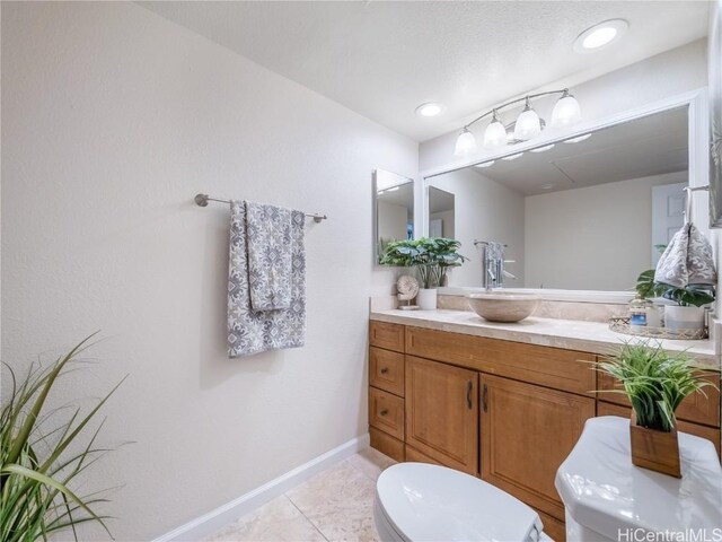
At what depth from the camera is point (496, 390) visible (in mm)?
1385

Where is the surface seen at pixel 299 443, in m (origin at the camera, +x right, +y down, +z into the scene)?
(-0.34, 0.94, 1.67)

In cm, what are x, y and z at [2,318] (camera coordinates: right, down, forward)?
(-112, 15, 95)

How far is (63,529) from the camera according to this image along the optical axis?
1.03 meters

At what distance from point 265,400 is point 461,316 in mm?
1188

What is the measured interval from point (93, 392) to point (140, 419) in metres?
0.20

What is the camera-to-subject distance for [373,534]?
1335 millimetres

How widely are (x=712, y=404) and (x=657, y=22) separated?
147 cm

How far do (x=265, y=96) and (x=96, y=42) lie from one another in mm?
653

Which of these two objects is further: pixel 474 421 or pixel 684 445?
pixel 474 421

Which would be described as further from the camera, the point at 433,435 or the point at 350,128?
the point at 350,128

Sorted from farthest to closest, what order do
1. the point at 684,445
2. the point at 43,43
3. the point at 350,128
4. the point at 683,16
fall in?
1. the point at 350,128
2. the point at 683,16
3. the point at 43,43
4. the point at 684,445

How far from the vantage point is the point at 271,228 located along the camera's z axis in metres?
1.46

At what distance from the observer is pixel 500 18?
1.25 metres

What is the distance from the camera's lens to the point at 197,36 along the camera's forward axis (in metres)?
1.33

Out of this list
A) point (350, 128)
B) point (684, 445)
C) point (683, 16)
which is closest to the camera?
point (684, 445)

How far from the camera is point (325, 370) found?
1780 millimetres

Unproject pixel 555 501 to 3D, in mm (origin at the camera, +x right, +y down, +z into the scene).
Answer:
(765, 906, 1200)

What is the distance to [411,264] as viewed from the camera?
2119 millimetres

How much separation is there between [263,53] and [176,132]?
0.57m

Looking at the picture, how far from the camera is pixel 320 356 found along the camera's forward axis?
1.76m

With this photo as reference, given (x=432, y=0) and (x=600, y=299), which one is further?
(x=600, y=299)

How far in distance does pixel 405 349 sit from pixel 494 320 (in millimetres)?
519
